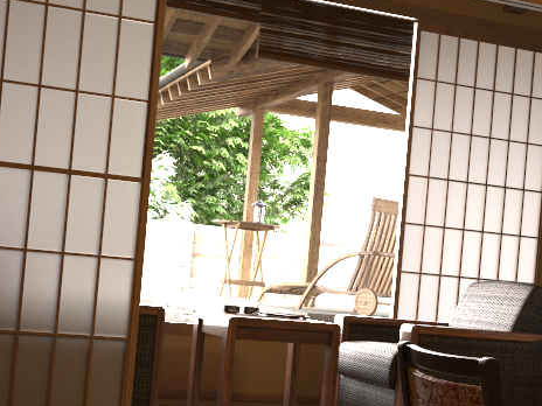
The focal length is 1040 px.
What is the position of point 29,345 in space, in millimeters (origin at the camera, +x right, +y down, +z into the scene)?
(-1478, 878, 6317)

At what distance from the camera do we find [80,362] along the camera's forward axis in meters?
6.33

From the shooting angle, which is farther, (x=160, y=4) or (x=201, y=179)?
(x=201, y=179)

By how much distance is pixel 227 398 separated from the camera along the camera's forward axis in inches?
176

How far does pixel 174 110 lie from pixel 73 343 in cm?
407

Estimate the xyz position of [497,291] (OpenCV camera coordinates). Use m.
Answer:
(1.14, 0.45, 5.21)

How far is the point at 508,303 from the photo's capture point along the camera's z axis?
5050mm

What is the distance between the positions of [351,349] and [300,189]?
1623 centimetres

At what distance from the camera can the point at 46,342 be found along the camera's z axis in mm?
6334

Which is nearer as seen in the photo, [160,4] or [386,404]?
[160,4]

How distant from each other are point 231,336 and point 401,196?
6.41 feet

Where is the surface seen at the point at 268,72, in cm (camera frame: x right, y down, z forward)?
(-2, -101, 819)

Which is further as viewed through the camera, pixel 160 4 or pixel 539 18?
pixel 539 18

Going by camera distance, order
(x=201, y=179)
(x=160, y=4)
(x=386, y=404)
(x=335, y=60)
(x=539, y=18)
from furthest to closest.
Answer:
(x=201, y=179)
(x=539, y=18)
(x=335, y=60)
(x=386, y=404)
(x=160, y=4)

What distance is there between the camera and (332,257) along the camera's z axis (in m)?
12.5

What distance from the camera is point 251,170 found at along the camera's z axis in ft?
34.8

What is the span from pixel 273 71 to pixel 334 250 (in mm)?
4687

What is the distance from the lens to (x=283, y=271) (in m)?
12.3

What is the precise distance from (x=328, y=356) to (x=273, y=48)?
6.62ft

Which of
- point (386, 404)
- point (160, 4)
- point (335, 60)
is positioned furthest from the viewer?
point (335, 60)

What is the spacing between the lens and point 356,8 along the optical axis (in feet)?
19.8

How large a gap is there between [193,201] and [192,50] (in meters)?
11.5

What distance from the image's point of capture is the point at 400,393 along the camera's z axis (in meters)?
4.62
